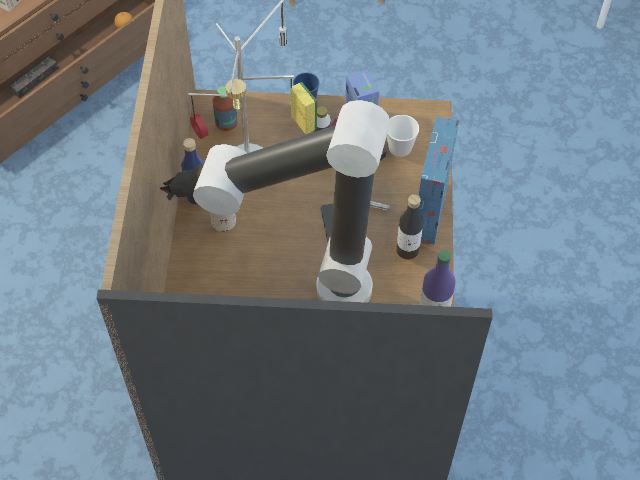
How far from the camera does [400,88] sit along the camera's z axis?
4.381 metres

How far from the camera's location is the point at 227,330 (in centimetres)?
222.8

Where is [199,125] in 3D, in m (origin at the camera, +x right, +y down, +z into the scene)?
(-0.309, -0.294, 2.815)

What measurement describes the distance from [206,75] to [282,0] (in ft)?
5.791

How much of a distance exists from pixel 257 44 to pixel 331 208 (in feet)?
5.722

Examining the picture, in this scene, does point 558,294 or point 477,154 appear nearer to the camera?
point 558,294

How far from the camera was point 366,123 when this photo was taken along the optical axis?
2.238 metres

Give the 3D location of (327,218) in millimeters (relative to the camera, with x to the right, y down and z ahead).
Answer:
(20, -57, 2926)

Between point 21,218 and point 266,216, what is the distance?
145.5cm

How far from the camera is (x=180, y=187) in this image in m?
2.530

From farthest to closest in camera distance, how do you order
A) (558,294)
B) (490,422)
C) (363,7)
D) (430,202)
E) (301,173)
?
(363,7) → (558,294) → (490,422) → (430,202) → (301,173)

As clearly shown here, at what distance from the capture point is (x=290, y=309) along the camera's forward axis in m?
2.140

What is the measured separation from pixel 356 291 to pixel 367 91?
595 mm

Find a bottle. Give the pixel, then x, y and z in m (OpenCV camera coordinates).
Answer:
(439, 283), at (0.281, 0.102, 2.577)

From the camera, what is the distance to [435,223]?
9.216 feet

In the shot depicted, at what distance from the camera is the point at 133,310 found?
217.8 centimetres

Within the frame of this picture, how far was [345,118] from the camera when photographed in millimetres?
2256

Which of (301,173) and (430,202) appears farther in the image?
(430,202)
